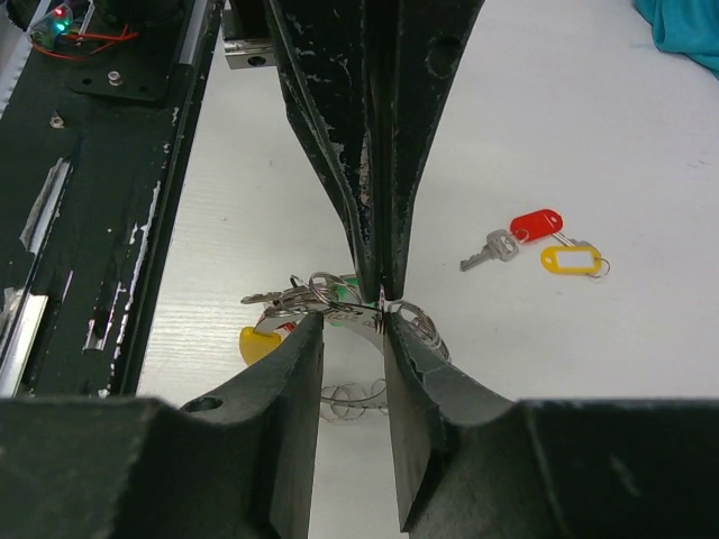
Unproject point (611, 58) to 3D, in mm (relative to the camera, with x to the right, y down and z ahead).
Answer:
(263, -221, 453)

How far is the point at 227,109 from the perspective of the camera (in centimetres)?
34.6

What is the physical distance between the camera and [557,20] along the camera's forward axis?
0.465 metres

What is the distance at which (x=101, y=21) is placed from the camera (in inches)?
13.63

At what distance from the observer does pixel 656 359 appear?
1.034 ft

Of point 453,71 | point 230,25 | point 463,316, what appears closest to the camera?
point 453,71

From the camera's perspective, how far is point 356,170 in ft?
0.382

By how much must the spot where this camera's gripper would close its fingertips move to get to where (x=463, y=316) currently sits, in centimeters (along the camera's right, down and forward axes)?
(7.4, 1.4, 15.5)

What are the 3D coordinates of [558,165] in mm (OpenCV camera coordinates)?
(173, -91, 378)

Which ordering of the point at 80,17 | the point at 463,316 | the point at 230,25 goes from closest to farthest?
the point at 230,25 → the point at 463,316 → the point at 80,17

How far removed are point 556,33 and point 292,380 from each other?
508 millimetres

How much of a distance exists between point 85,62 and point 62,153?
82mm

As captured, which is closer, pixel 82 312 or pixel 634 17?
pixel 82 312

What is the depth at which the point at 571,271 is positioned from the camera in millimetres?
332

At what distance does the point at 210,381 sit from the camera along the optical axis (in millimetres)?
261

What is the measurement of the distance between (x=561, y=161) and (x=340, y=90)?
33.6cm

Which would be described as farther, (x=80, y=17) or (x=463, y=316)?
(x=80, y=17)

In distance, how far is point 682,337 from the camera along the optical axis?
0.327m

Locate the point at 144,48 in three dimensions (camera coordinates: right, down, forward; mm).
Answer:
(-170, -176, 344)

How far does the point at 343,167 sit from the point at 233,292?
192mm

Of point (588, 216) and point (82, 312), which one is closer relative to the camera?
point (82, 312)

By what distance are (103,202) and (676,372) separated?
420mm

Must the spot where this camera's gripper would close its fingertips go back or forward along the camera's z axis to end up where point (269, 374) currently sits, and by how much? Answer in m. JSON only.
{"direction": "back", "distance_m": 0.058}

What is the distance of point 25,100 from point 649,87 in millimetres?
558

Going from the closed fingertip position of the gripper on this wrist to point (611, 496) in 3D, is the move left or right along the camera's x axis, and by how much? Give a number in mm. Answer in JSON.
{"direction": "right", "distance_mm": 20}

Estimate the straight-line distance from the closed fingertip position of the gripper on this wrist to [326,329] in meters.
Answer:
0.139

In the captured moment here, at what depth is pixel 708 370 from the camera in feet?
1.045
